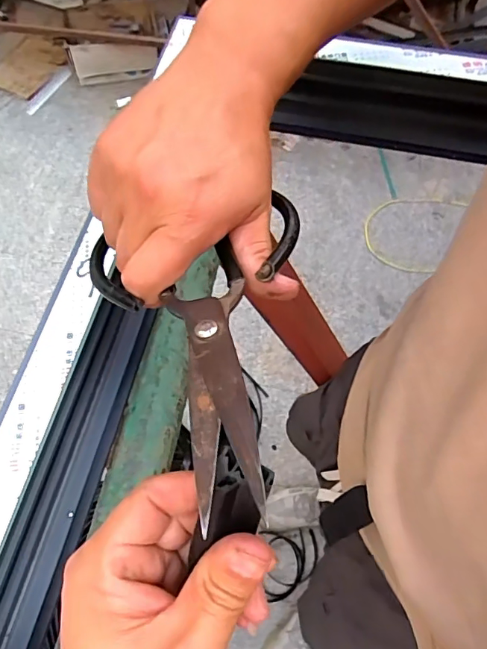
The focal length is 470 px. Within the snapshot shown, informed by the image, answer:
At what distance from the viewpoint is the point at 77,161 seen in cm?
195.3

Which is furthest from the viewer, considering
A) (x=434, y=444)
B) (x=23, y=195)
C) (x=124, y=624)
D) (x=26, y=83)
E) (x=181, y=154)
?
(x=26, y=83)

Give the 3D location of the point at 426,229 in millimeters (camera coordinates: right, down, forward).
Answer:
(682, -356, 1849)

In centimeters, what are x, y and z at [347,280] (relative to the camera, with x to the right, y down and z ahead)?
(36.2, -15.1, 170.1)

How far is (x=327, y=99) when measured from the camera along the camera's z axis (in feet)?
1.671

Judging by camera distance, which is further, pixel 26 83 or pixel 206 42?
pixel 26 83

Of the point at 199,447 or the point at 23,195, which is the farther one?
the point at 23,195

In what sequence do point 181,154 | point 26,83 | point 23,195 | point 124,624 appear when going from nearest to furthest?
1. point 124,624
2. point 181,154
3. point 23,195
4. point 26,83

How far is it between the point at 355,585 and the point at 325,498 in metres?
0.107

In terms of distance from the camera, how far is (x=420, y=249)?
1810mm

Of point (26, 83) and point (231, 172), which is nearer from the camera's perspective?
point (231, 172)

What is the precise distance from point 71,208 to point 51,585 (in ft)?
5.507

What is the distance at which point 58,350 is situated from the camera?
33.1 centimetres

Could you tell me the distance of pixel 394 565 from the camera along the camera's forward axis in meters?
0.371

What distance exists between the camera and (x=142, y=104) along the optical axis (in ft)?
0.907

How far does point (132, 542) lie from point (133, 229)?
0.164 meters

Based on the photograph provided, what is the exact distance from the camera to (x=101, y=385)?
377 millimetres

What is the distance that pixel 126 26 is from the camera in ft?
6.880

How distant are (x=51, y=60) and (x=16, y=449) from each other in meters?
2.508

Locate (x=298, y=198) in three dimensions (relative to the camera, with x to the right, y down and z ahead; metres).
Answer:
(0.214, -0.498, 1.923)

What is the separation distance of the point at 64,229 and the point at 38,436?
1591 millimetres

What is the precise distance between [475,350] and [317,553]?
1190mm

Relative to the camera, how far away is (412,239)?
72.06 inches
